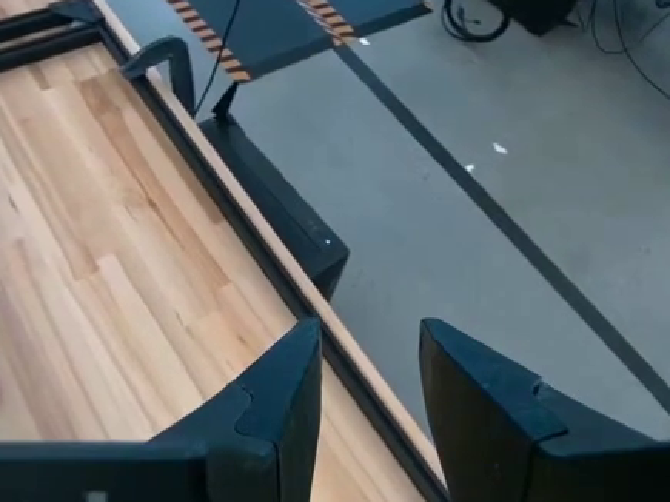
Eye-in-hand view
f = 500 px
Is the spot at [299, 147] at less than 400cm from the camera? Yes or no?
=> Yes
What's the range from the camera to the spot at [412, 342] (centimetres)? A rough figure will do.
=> 150cm or so.
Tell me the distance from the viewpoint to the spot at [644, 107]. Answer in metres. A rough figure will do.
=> Approximately 2.21m.
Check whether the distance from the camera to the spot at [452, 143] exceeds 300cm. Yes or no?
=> No
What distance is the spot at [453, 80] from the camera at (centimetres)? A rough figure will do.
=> Approximately 208cm.
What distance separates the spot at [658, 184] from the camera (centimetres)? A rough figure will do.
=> 200cm from the camera.
